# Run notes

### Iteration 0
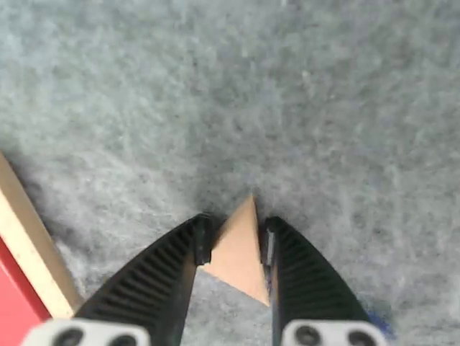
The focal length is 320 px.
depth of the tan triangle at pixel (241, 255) 11.5 centimetres

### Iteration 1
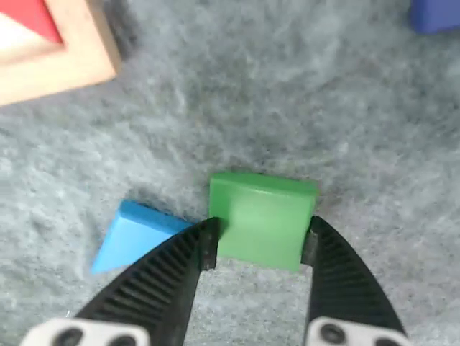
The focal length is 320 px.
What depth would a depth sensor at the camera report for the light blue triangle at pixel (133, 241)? 11.8 centimetres
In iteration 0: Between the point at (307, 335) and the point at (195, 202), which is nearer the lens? the point at (307, 335)
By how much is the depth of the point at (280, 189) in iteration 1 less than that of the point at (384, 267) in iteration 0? 2.0 centimetres
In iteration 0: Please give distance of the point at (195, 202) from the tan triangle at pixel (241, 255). 2.5 centimetres
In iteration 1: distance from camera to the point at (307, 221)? 10.6 centimetres
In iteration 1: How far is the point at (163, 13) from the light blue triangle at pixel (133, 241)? 7.6 centimetres
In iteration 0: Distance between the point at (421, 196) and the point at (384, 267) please 3.2 centimetres
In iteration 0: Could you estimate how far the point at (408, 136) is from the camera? 10.2 centimetres
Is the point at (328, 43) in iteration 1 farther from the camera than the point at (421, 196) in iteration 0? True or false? false
